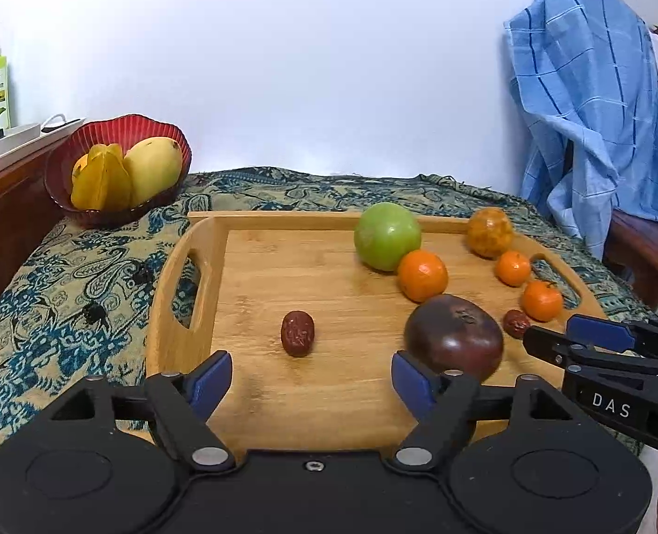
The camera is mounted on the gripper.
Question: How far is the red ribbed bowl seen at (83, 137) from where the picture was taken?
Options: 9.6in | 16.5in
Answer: 16.5in

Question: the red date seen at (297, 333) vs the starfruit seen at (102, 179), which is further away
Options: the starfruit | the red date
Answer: the starfruit

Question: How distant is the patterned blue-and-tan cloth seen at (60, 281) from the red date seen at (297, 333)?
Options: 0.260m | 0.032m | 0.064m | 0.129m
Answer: 0.260m

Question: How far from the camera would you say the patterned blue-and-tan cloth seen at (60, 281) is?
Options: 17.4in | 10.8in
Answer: 10.8in

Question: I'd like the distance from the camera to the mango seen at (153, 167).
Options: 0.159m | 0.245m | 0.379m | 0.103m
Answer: 0.379m

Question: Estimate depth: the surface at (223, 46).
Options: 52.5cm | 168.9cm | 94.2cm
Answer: 52.5cm

